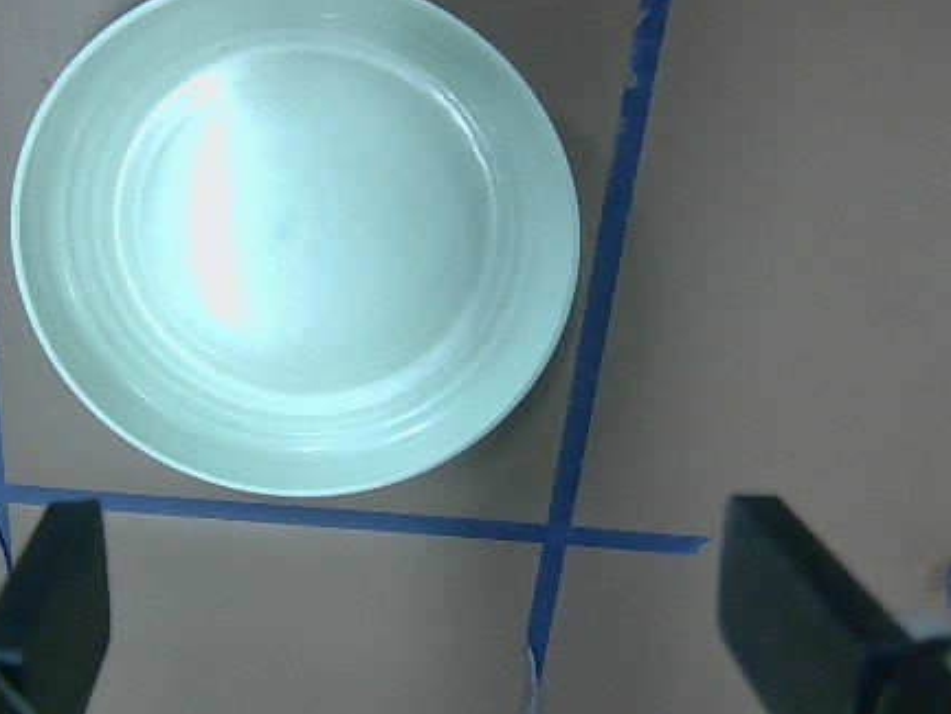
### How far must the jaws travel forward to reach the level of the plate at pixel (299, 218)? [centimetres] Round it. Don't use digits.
Twenty-two centimetres.

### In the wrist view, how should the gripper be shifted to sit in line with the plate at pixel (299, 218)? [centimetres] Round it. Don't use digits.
Left: three centimetres / up: one centimetre.

